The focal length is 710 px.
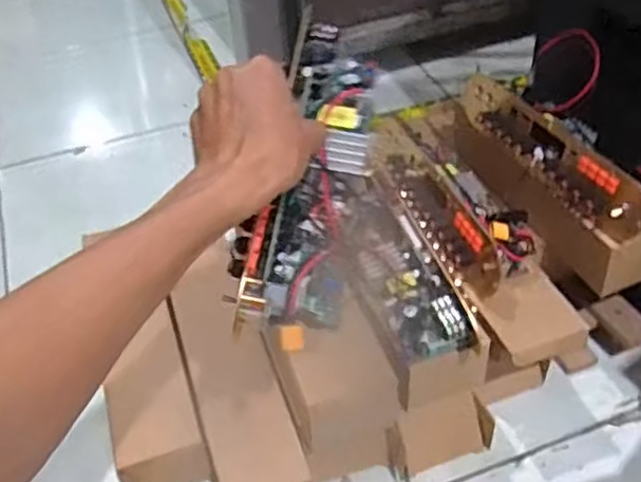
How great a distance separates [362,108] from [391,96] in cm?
70.7

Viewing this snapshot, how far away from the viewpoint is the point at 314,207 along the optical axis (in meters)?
0.527

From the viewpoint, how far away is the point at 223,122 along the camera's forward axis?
44.5 cm

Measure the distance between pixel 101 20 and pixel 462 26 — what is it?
87.7cm

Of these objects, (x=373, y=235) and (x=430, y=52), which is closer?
(x=373, y=235)

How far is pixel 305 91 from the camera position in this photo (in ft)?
1.789

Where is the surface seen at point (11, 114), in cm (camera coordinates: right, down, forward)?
(-58.8, -24.0, 134.0)

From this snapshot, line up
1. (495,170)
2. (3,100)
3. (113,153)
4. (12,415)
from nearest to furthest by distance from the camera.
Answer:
(12,415) < (495,170) < (113,153) < (3,100)

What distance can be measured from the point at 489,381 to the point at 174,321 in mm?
373

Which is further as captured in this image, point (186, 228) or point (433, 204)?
point (433, 204)

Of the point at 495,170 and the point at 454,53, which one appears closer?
the point at 495,170

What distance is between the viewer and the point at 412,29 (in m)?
1.332

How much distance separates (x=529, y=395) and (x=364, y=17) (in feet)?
2.542

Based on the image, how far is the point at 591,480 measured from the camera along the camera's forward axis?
0.746 meters

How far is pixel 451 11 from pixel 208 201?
106.8 centimetres

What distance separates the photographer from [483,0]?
52.13 inches

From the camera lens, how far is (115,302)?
352 millimetres

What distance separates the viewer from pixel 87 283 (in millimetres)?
345

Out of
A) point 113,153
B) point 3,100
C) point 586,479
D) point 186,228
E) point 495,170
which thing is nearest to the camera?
point 186,228

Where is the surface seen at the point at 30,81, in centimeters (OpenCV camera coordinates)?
(-59.4, -32.5, 144.4)

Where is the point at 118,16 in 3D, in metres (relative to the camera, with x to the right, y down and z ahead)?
(-0.490, -0.544, 1.725)

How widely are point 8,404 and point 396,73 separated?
3.613ft

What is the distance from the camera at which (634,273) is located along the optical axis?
2.494 ft
